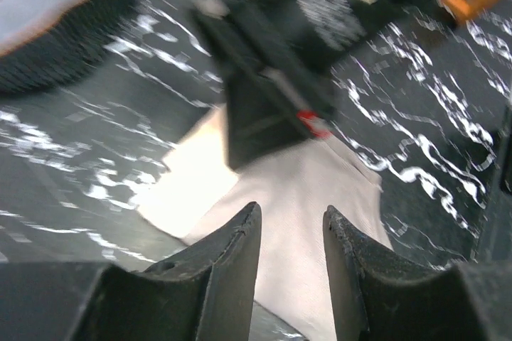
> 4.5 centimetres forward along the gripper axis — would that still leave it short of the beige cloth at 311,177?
yes
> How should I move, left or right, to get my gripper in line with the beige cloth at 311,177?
Right, that's it.
